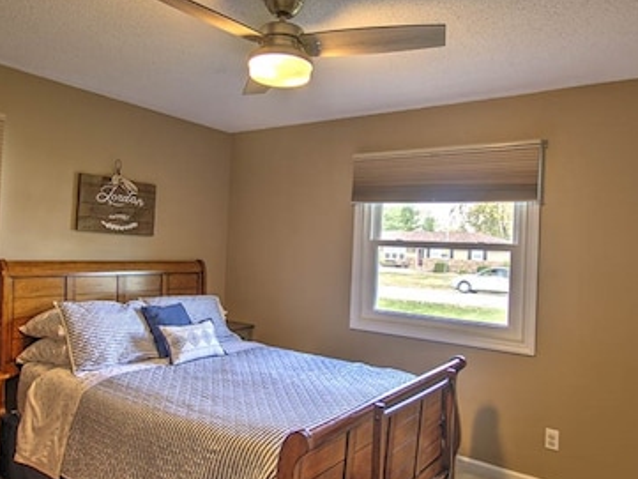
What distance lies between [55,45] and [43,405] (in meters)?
1.89

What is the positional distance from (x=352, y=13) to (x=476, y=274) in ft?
6.34

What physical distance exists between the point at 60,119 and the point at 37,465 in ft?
6.83

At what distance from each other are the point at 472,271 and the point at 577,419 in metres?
1.05

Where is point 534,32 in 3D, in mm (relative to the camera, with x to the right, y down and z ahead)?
(979, -941, 2345)

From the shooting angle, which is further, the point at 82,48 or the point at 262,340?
the point at 262,340

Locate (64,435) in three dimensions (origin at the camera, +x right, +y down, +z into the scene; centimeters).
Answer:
(-124, 96, 247)

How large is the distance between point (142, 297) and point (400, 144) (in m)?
2.17

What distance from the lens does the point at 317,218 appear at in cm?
404

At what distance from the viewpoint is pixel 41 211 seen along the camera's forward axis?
3210 mm

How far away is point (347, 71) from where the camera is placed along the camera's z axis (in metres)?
2.91

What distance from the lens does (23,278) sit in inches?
120

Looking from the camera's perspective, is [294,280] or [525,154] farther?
[294,280]

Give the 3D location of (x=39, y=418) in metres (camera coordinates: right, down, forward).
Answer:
(-1.46, 0.93, 2.64)

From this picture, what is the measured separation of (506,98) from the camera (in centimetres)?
327

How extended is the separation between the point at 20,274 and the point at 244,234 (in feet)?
6.08

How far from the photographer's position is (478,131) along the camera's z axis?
133 inches

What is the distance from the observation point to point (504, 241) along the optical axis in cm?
332

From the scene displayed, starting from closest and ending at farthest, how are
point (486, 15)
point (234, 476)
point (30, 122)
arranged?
point (234, 476)
point (486, 15)
point (30, 122)

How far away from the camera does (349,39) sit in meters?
1.90

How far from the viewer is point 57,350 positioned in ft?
9.22

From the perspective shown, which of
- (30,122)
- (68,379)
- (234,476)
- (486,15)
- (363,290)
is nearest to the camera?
(234,476)
